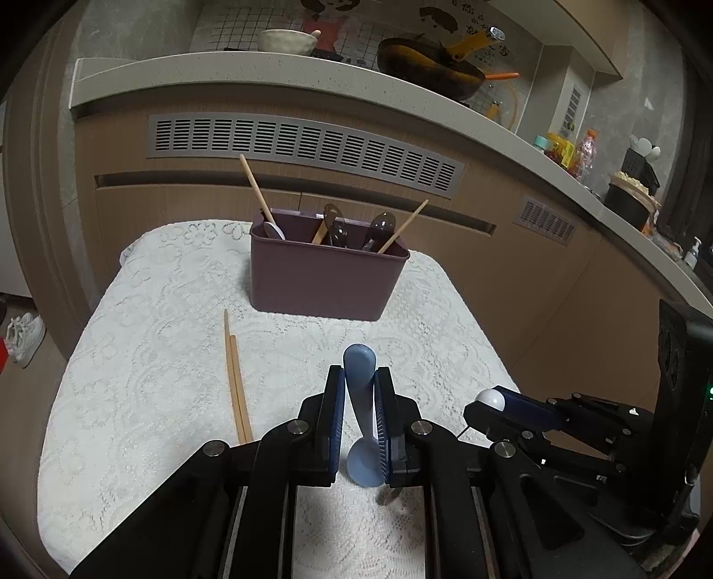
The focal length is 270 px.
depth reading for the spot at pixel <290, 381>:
26.7 cm
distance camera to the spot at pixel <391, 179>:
45.6 cm
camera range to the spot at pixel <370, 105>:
36.2 cm
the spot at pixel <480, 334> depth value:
41.4 cm
